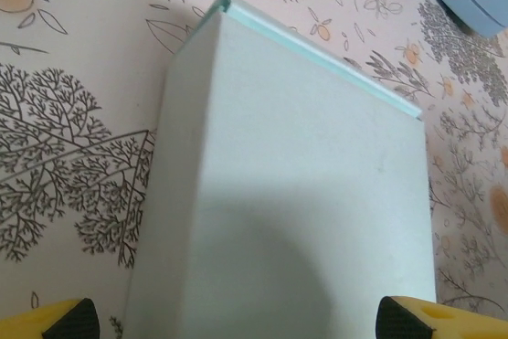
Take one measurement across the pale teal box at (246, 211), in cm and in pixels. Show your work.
True span ≈ 10.6 cm
Edges: (147, 194), (431, 243)
Span in the image = √((431 − 147)² + (243 − 194)²) = 288 px
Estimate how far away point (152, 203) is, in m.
0.114
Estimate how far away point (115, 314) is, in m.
0.110
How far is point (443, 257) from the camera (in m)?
0.216
